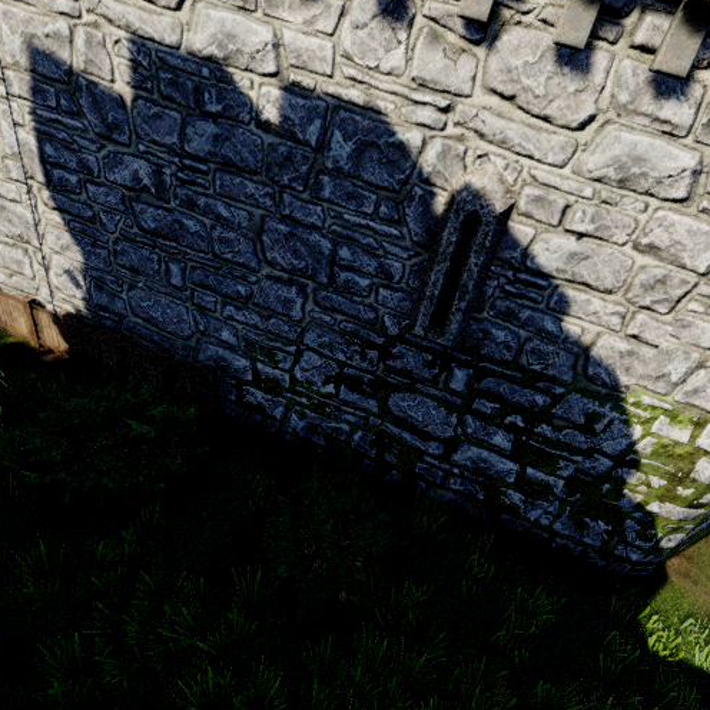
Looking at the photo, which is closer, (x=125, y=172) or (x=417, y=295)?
(x=417, y=295)

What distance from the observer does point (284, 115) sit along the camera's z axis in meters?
5.89

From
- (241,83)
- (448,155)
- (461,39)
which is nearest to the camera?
(461,39)

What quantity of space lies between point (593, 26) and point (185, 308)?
7058 millimetres

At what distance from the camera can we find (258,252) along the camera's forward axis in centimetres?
712

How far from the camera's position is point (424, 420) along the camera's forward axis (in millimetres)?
7689

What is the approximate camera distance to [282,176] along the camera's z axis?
20.8 feet

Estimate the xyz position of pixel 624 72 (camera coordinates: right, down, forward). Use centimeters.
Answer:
(275, -289, 440)

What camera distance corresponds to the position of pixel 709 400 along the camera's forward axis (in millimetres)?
5788

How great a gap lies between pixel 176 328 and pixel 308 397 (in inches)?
107

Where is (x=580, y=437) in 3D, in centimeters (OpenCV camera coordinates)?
(347, 126, 679)

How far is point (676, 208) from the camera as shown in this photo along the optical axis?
4828 mm

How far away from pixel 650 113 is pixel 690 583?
8.21 metres

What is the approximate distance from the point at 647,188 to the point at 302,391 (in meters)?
6.00

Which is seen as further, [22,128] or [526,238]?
[22,128]

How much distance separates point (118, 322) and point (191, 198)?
3339 millimetres

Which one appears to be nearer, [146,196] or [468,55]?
[468,55]

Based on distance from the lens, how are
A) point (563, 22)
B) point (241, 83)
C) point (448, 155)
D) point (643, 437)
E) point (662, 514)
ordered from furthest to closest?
point (662, 514)
point (643, 437)
point (241, 83)
point (448, 155)
point (563, 22)

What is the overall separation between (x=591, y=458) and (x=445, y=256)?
13.0ft

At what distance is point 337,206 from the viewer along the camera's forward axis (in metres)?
6.28

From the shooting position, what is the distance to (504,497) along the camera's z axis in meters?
7.96

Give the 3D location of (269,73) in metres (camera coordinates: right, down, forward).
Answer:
(-1.04, -3.48, 5.69)

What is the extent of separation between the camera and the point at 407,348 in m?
7.07
